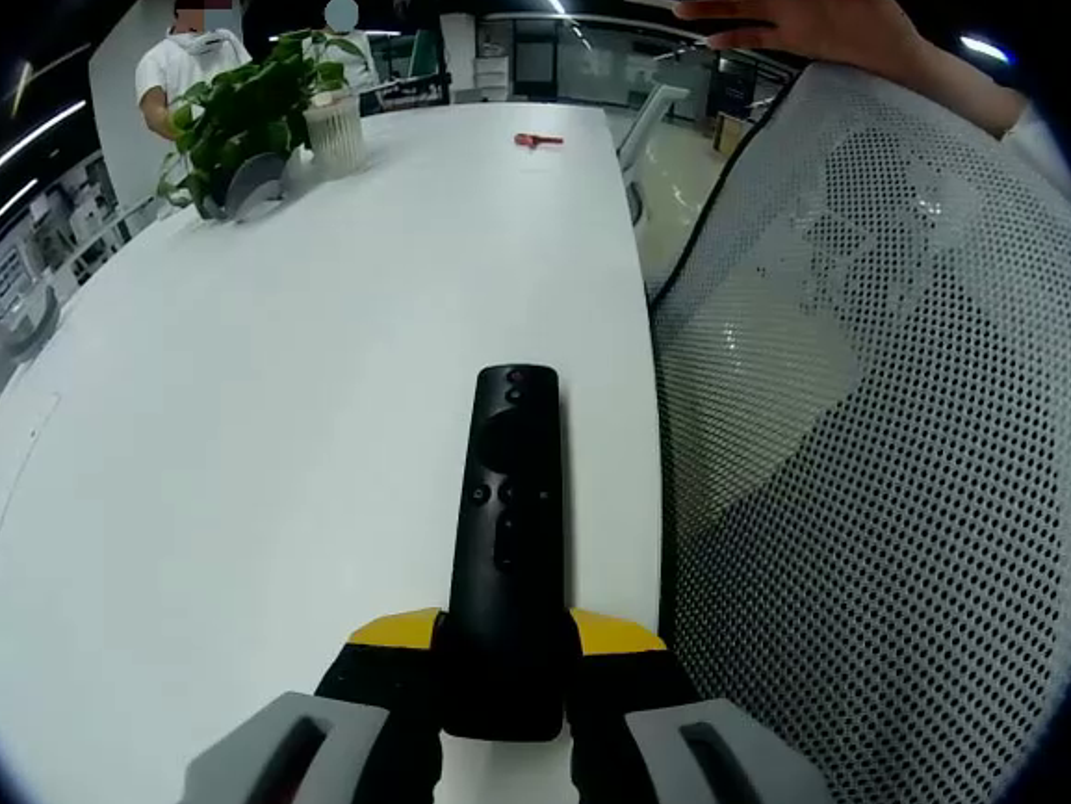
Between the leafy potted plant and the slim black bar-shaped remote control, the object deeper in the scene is the leafy potted plant.
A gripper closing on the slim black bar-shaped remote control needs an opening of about 3.4cm.
